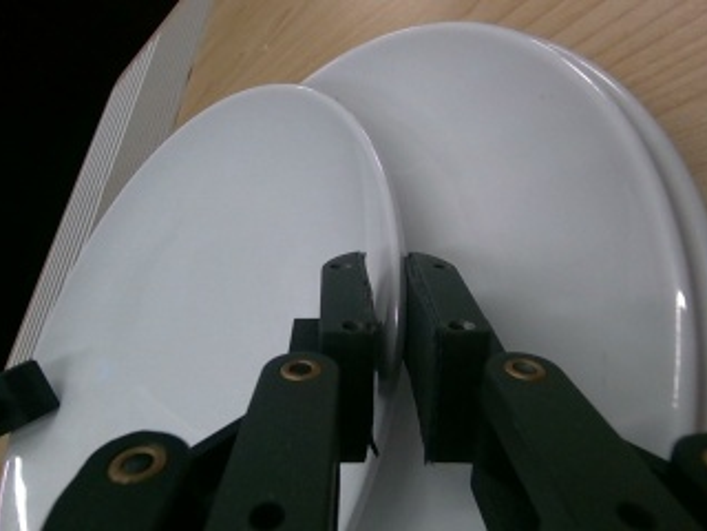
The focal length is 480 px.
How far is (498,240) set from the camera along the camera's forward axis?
0.12 m

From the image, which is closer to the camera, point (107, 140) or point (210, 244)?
point (210, 244)

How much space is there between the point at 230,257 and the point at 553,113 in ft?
0.41

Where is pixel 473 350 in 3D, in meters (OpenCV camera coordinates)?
(0.018, 0.013, 0.072)

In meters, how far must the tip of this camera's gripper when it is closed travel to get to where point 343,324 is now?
0.04

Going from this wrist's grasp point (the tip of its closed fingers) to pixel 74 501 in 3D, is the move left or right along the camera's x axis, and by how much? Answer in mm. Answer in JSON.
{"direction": "left", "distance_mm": 35}

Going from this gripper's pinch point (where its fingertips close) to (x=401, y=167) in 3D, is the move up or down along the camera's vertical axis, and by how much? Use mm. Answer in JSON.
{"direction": "up", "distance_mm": 39}

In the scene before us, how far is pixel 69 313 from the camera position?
217 millimetres

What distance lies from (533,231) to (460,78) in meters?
0.05

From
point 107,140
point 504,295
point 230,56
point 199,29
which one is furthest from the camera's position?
point 107,140

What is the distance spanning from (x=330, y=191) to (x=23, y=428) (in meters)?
0.17

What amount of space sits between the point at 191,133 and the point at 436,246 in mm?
129

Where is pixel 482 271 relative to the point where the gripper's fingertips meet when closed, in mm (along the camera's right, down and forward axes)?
(25, -7, 6)

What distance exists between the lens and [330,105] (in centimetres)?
14.5

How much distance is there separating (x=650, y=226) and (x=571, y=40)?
2.78 inches

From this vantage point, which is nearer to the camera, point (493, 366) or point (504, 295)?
point (493, 366)

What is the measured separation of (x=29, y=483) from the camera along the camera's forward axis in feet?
0.59

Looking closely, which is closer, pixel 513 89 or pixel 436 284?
pixel 436 284

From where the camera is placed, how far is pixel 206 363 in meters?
0.17

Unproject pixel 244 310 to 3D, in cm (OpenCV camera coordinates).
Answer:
(-4.0, 1.6, 17.3)

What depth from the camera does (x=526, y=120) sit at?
0.379ft

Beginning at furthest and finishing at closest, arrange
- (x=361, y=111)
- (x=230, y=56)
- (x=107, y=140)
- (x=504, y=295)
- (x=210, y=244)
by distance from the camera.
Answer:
(x=107, y=140) > (x=230, y=56) > (x=210, y=244) > (x=361, y=111) > (x=504, y=295)

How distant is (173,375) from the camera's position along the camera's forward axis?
18.2 cm

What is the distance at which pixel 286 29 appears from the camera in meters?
0.28

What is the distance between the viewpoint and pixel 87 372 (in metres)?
0.20

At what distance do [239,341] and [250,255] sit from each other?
3.2 cm

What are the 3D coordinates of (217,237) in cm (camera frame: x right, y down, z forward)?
(-5.5, -1.1, 19.3)
